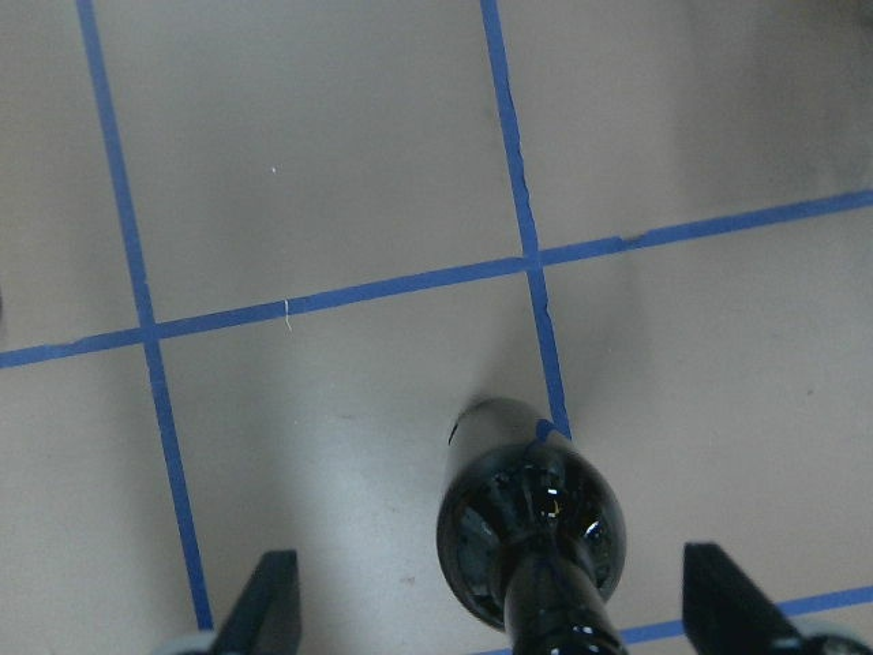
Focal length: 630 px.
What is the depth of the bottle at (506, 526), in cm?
23.7
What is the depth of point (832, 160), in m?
0.38
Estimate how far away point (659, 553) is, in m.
0.39
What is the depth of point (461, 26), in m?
0.38
